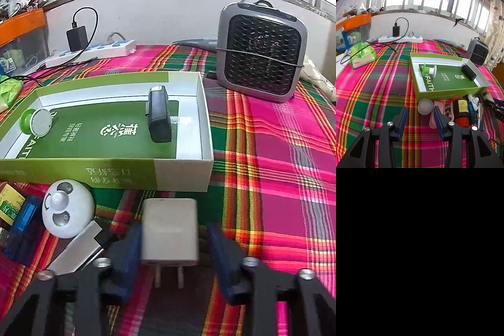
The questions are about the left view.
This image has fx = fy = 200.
| the white round gadget seen at x=67, y=209 → the grey heater seen at x=262, y=52 length | 0.258m |
| the white round gadget seen at x=67, y=209 range from camera | 0.117m |
| less depth (the white plug charger seen at x=169, y=232 vs the green-white spool seen at x=37, y=122) | The white plug charger |
| the point at x=188, y=130 z-depth | 0.189m |
| the point at x=129, y=76 / the green box seen at x=99, y=173 distance | 0.145m |
| which nearer the green box seen at x=99, y=173 vs the black block seen at x=158, y=116 | The green box |
| Euclidean the black block seen at x=158, y=116–the green-white spool seen at x=37, y=122 | 0.143m |
| the point at x=28, y=191 depth estimate | 0.148m |
